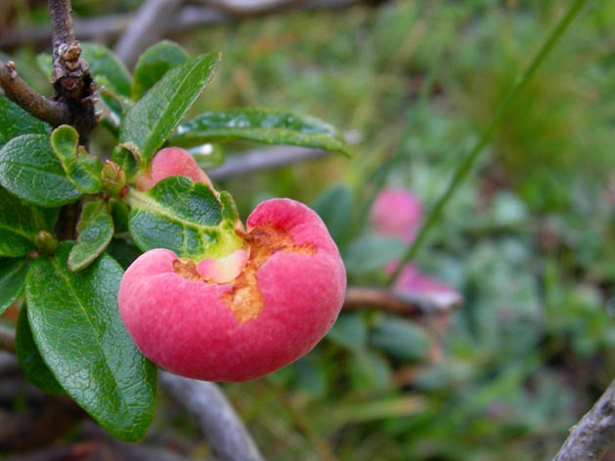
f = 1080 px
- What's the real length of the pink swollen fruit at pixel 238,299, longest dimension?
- 2.2 centimetres
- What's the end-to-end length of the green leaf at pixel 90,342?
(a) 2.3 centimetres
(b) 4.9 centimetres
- a
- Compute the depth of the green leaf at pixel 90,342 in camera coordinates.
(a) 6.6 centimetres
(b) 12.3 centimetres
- b
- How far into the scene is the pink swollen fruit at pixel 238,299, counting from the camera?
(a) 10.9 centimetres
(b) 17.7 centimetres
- a
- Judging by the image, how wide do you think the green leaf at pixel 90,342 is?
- 0.9 centimetres
